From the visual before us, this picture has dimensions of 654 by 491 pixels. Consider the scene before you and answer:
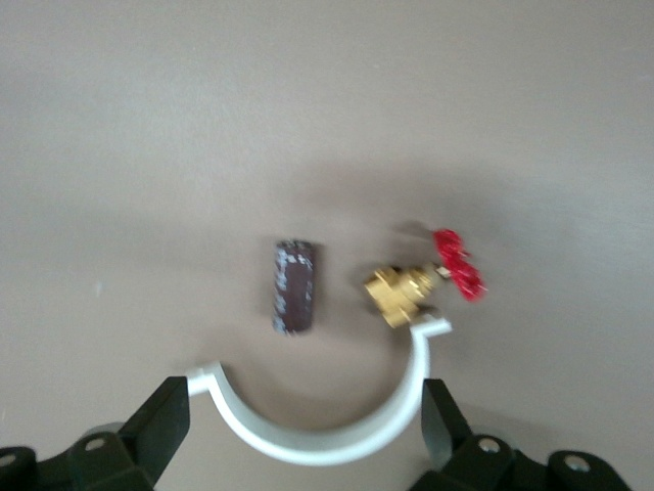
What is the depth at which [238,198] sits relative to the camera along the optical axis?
11.22 inches

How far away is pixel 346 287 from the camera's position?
0.30 metres

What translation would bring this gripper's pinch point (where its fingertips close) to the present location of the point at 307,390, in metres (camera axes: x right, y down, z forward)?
(-0.008, 0.049, 0.149)

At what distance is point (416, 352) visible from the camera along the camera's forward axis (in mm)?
281

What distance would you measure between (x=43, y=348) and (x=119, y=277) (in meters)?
0.09

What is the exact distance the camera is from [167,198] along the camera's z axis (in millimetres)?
286

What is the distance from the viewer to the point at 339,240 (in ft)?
0.95

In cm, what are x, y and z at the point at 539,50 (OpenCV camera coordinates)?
(13.8, -13.2, 25.9)

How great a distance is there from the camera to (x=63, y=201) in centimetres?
28.8

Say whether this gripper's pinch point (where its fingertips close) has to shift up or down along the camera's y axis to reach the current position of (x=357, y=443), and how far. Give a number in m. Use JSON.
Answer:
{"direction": "down", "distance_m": 0.084}

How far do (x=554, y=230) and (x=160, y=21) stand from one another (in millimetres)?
308

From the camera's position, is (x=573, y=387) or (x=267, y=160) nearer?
(x=267, y=160)

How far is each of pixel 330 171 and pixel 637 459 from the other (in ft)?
1.10

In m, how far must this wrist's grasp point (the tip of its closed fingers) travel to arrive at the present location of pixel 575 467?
0.10

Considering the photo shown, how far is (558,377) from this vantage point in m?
0.30

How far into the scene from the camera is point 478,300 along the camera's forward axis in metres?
0.29

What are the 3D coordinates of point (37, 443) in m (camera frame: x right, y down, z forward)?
(-0.246, 0.162, 0.330)

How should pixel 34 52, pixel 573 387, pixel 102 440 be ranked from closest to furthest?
pixel 102 440 < pixel 34 52 < pixel 573 387

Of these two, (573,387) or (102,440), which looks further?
(573,387)

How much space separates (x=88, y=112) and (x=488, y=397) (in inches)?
14.37

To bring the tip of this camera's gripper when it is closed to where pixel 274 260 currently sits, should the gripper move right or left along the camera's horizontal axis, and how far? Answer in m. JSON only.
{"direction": "left", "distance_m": 0.031}

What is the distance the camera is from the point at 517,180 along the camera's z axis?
0.907ft

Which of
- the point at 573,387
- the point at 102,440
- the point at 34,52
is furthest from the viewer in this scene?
the point at 573,387

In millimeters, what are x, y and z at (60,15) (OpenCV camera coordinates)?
(-180, -157, 263)

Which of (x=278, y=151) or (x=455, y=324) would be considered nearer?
(x=278, y=151)

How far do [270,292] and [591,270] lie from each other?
0.24 metres

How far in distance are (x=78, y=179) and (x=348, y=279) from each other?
0.690 ft
